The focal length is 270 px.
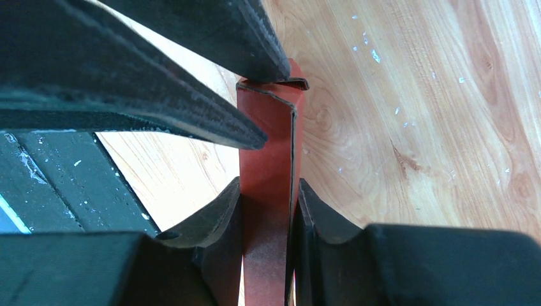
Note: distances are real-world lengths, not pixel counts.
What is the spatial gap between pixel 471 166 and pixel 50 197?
333 mm

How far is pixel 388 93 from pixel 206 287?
0.529ft

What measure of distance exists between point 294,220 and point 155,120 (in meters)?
0.075

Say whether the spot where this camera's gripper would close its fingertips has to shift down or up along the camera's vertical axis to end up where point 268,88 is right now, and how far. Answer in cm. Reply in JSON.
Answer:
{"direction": "up", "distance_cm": 3.9}

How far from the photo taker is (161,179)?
8.73 inches

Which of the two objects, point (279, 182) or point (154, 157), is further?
point (154, 157)

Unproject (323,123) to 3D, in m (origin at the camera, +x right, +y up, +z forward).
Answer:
(0.038, 0.019, 0.188)

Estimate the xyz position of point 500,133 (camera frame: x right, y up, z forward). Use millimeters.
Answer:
(147, 11, 171)

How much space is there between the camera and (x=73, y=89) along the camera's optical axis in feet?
0.107

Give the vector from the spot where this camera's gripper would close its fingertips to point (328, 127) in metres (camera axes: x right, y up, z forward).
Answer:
(0.048, 0.034, 0.039)

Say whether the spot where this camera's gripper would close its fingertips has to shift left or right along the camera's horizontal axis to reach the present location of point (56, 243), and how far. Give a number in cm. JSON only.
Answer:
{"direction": "left", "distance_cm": 2.0}

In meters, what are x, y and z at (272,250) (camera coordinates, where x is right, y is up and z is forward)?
(0.002, -0.041, 0.114)

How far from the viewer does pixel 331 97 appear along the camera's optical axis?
0.182m

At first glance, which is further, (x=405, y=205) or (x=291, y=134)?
(x=405, y=205)

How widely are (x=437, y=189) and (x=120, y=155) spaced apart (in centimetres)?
24.1

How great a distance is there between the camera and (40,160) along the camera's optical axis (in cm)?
23.1

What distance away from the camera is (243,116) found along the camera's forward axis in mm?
69

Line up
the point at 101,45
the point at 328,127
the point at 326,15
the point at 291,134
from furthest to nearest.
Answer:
the point at 328,127
the point at 326,15
the point at 291,134
the point at 101,45

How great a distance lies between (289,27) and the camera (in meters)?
0.173

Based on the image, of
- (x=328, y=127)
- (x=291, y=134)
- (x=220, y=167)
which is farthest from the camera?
(x=220, y=167)

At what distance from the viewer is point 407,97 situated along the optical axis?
0.571 feet

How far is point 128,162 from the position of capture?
222 mm

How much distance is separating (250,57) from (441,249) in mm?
60

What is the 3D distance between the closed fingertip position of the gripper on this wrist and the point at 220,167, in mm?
68

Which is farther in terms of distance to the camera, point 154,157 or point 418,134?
point 154,157

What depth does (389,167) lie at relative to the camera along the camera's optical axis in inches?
7.46

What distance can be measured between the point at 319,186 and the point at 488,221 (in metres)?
0.120
